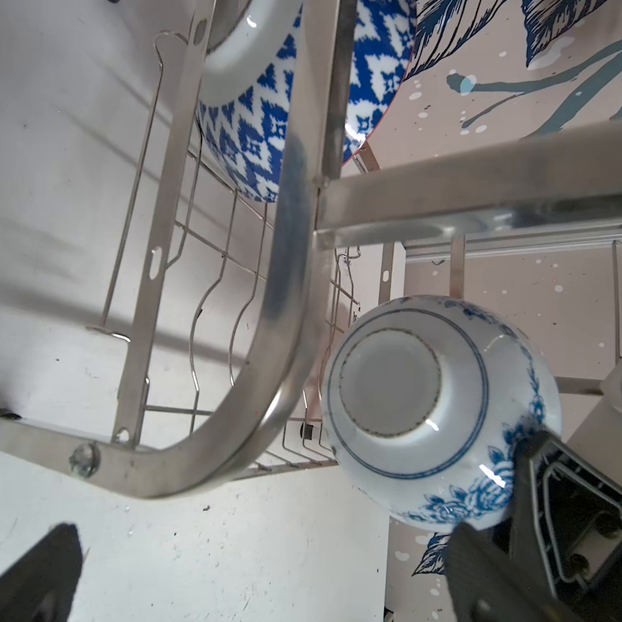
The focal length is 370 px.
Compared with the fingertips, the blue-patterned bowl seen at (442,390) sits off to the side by 2.9 inches to the right.
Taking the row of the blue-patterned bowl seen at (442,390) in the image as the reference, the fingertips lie below it.
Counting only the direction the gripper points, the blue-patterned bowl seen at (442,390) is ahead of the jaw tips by 2.3 inches.
